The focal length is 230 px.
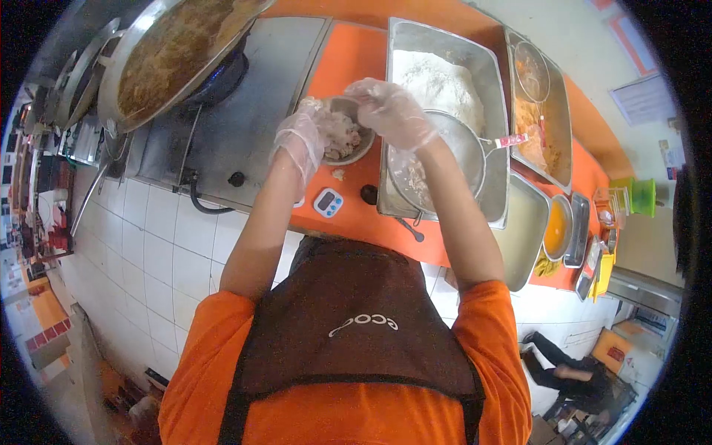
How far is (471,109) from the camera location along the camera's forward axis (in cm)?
53.6

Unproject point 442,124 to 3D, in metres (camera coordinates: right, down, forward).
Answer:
(0.233, -0.228, 0.465)

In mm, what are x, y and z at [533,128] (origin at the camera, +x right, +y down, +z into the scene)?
(683, -334, 548)

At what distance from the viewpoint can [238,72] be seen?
549 millimetres

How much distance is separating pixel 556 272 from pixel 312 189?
1052 millimetres

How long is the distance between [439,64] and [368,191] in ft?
1.620

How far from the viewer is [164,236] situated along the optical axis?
144.3cm

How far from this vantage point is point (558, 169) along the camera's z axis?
1.748 feet

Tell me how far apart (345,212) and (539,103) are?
0.844 m

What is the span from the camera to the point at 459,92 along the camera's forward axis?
1.695 feet

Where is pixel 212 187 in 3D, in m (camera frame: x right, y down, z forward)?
(-0.370, -0.097, 0.564)

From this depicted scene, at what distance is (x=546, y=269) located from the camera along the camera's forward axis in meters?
0.635

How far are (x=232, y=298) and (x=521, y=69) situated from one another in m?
1.155

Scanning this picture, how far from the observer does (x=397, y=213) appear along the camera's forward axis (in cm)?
43.8

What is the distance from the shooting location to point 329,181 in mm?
565

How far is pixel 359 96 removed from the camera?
298 millimetres

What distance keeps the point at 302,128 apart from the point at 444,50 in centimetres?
55.2

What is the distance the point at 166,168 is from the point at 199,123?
170 mm
